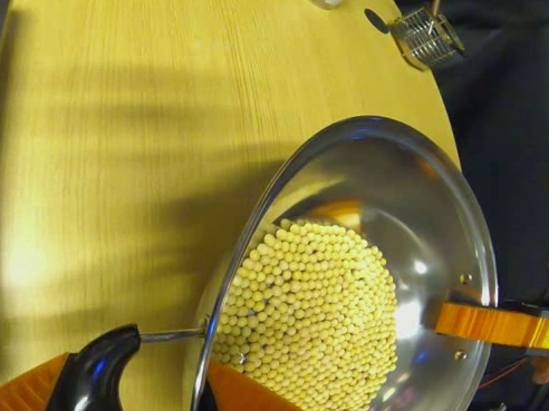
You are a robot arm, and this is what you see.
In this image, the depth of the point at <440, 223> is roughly 0.247 m.
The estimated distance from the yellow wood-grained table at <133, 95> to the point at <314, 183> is 0.154 m.
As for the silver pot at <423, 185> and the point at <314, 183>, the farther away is the silver pot at <423, 185>.
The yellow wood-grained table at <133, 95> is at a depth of 0.241 m.
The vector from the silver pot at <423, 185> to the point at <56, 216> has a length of 0.245 m.
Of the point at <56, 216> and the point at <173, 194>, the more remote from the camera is the point at <173, 194>.
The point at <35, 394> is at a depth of 0.081 m.
